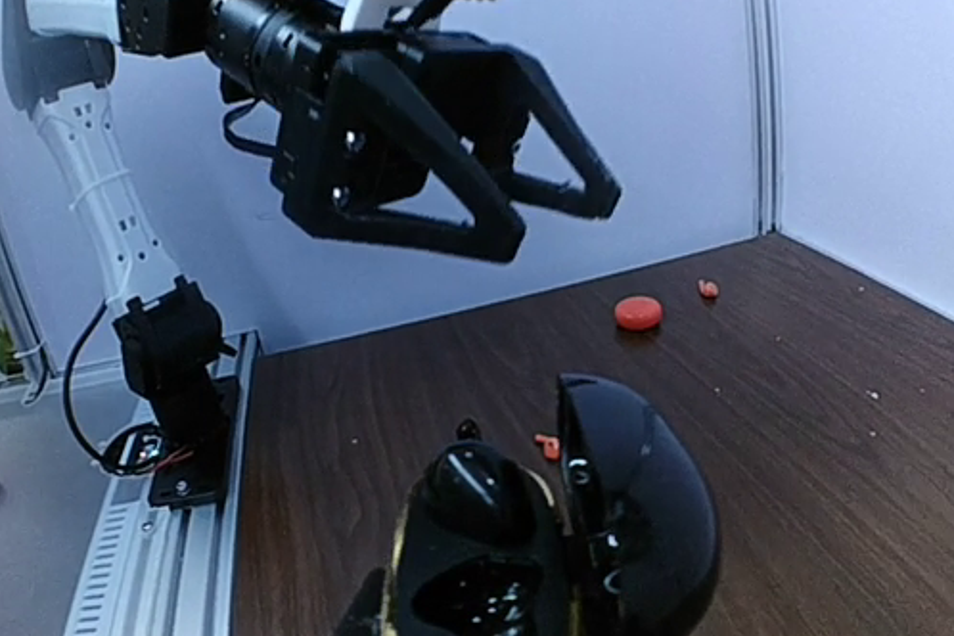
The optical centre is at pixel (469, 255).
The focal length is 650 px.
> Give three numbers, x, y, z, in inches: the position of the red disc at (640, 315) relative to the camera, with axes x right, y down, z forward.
[6.9, 2.4, 25.4]
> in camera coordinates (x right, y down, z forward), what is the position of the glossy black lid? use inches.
[0.9, 1.2, 3.0]
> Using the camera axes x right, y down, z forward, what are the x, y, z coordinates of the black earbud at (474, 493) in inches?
[0.0, 1.2, 3.2]
